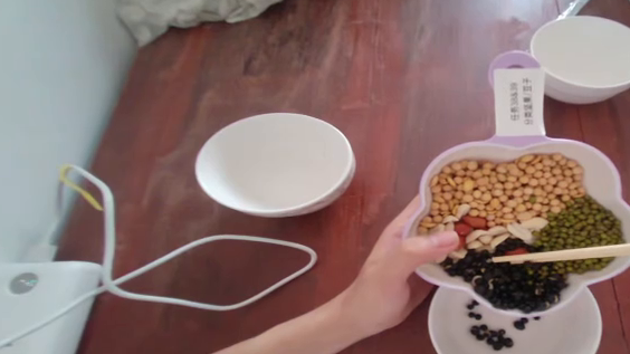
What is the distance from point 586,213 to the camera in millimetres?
182

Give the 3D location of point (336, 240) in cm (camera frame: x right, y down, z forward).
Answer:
(1.6, 7.4, 32.9)

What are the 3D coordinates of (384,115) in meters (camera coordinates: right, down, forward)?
(0.070, -0.086, 0.385)

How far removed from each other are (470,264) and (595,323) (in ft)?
0.340

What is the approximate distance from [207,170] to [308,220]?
92mm

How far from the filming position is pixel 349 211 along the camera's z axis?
0.339m

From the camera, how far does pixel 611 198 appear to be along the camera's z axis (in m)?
0.170

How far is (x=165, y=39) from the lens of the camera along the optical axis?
522mm

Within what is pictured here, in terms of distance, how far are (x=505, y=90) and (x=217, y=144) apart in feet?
0.747

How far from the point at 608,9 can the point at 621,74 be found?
197 millimetres

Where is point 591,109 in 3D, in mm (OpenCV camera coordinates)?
(281, -103, 319)

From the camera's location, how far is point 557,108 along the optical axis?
0.331 m

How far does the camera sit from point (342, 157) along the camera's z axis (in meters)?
0.301

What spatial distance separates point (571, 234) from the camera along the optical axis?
0.181 meters

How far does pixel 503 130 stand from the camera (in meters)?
0.189

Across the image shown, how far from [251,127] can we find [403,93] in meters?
0.166

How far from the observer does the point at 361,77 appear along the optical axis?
1.382 ft
